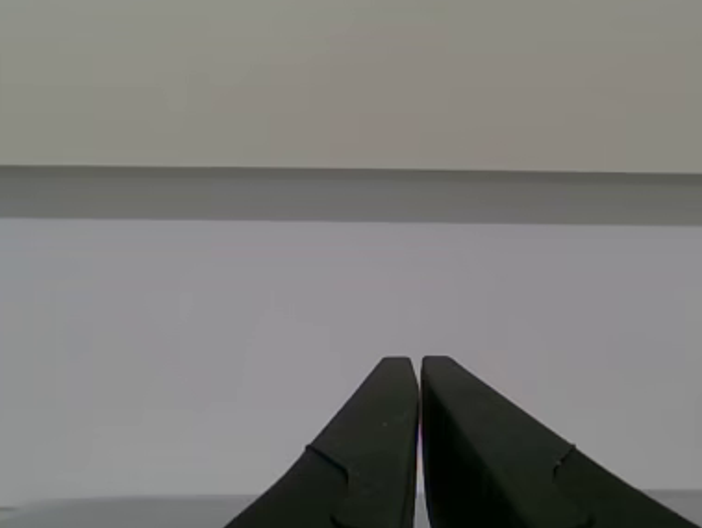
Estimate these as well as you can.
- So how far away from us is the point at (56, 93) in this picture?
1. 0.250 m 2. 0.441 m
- 2
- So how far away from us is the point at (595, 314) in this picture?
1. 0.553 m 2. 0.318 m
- 1
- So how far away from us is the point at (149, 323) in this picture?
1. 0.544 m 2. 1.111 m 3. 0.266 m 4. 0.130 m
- 1
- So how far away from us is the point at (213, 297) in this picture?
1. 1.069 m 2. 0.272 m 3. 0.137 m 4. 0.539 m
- 4
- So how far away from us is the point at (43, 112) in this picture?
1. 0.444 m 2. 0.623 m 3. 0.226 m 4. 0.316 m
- 1
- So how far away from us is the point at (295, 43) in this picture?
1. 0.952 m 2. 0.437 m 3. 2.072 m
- 2
